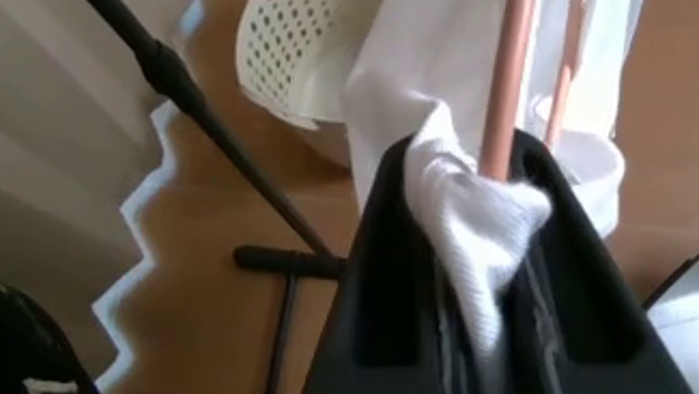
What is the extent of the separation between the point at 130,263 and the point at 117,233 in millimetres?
87

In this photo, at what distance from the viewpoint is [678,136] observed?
1222 mm

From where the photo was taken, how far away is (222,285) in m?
1.322

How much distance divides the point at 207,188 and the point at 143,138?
0.154 m

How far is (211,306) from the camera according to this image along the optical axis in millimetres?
1314

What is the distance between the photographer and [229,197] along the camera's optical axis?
1.374 metres

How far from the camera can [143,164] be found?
1.337 meters

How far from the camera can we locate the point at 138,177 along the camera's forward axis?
132.6 centimetres

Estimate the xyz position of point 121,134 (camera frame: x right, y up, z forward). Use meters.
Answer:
(-0.395, 0.110, 1.248)

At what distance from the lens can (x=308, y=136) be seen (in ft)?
3.745

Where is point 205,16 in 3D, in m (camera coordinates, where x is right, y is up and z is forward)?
(-0.302, 0.383, 1.494)

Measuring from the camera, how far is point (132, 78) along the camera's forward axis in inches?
49.48

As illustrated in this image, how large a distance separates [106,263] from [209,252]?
0.606ft

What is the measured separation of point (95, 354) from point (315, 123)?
57.6cm

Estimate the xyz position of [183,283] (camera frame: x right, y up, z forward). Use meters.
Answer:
(-0.308, -0.161, 1.340)

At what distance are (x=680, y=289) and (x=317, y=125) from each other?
1.927ft

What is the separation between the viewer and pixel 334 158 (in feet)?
4.117

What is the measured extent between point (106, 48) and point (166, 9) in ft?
0.725
